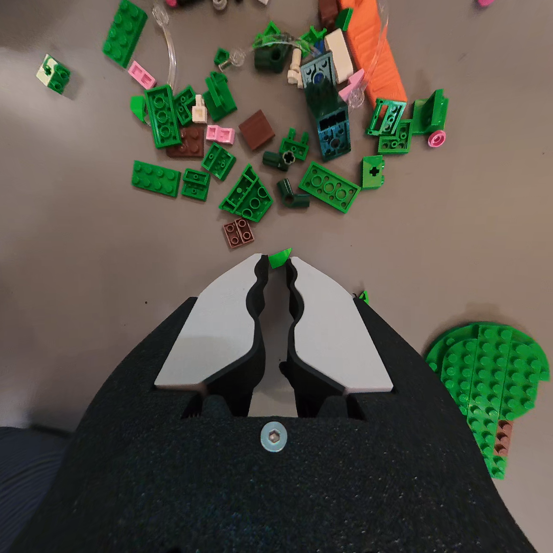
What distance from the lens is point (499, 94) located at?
117mm

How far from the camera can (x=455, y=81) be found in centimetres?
11.9

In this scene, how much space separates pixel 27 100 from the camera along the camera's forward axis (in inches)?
6.29

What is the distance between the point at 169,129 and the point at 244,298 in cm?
11.9

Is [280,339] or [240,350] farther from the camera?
[280,339]

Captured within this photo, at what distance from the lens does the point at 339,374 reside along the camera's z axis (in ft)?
0.216

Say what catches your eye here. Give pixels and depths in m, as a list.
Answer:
- white-and-green brick (54,75): 0.146 m
- green studded base plate (490,377): 0.132 m

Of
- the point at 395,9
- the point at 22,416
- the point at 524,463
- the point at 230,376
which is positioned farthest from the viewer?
the point at 22,416

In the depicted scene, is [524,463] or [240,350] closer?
[240,350]

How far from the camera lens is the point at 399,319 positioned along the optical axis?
0.142 meters

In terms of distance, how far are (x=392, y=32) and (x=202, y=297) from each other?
16.5 cm

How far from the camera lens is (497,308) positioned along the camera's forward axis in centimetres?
13.2

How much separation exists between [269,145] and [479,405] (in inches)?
7.78

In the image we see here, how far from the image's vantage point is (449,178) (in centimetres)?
12.6

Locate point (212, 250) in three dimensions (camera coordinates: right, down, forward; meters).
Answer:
(-0.043, -0.017, 0.155)

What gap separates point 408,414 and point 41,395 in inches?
11.21

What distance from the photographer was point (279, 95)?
0.134m

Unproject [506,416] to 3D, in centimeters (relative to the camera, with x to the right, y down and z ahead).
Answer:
(13.1, 7.9, 13.2)
